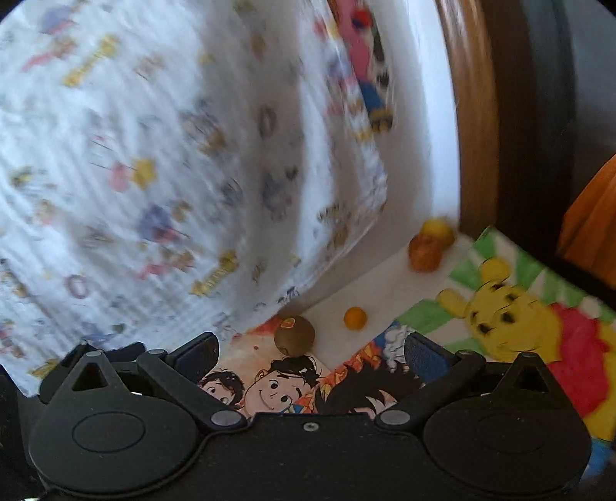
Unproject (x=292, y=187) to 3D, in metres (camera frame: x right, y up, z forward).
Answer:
(-0.023, 0.100, 0.358)

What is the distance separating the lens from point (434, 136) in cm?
44.0

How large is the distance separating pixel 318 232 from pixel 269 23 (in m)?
0.28

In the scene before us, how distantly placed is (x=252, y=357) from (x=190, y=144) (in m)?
0.31

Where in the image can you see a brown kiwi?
(295, 336)

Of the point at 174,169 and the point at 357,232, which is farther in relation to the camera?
the point at 357,232

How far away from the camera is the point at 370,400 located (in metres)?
0.33

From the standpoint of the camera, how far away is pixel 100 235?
24.0 cm

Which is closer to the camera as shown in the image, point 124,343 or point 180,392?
point 180,392

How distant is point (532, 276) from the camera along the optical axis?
381 millimetres

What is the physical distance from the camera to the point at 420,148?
45.4 centimetres

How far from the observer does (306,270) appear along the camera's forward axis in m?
0.41

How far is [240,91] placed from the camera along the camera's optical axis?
9.86 inches

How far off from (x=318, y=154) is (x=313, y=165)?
0.051 feet

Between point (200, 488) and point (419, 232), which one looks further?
point (419, 232)

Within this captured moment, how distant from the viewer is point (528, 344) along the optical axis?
309mm

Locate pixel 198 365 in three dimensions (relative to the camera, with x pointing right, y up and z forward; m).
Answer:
(-0.042, -0.037, 0.096)

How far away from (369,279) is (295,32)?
401mm
